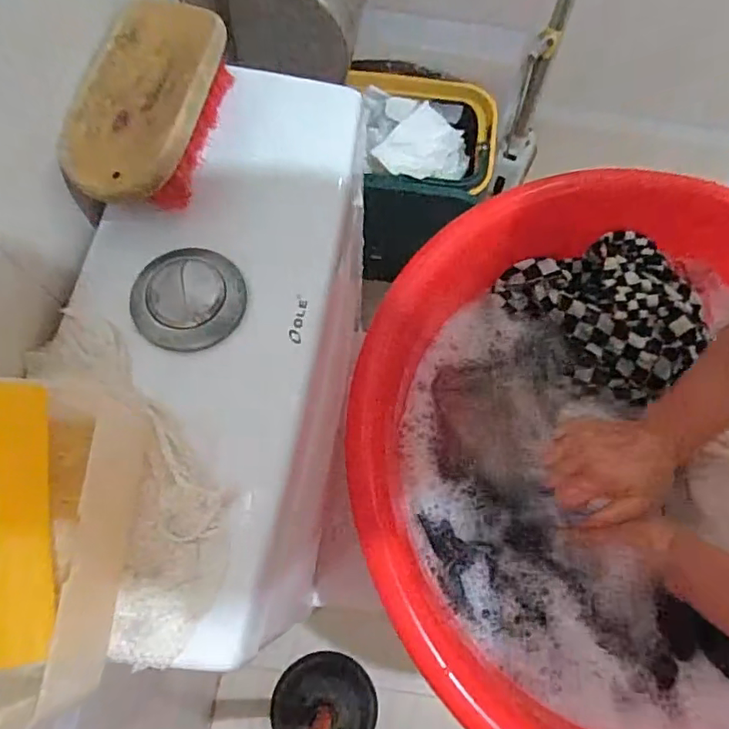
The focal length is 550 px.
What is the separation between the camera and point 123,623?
24.0 cm

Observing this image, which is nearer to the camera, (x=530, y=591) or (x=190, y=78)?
(x=190, y=78)

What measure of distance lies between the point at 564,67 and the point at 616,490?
0.71 m

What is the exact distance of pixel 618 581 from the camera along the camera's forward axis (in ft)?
1.52

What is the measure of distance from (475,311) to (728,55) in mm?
689

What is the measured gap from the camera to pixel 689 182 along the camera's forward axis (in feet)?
1.68

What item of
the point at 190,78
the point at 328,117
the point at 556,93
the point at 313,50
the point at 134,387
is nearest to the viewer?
the point at 134,387

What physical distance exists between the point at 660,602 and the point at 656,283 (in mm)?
284

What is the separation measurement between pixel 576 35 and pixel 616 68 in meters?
0.10

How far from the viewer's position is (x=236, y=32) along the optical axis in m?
0.41

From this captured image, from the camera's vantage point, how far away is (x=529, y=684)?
419mm

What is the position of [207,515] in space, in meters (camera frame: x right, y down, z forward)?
(-0.072, 0.071, 0.254)

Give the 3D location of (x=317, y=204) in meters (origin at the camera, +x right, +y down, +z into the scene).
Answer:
(-0.028, -0.096, 0.339)

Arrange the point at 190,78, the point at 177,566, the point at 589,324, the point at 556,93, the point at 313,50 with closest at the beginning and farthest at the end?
the point at 177,566, the point at 190,78, the point at 313,50, the point at 589,324, the point at 556,93

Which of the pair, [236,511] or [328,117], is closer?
[236,511]

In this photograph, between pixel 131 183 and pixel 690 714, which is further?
pixel 690 714

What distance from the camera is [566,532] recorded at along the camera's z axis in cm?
47.9

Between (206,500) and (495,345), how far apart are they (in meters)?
0.35

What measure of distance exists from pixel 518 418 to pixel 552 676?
21.8 cm

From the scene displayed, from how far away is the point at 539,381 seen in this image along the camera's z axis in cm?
53.0

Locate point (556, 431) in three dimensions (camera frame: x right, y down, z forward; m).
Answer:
(0.182, 0.064, 0.513)

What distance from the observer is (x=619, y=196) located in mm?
514

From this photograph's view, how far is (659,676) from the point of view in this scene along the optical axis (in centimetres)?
43.0
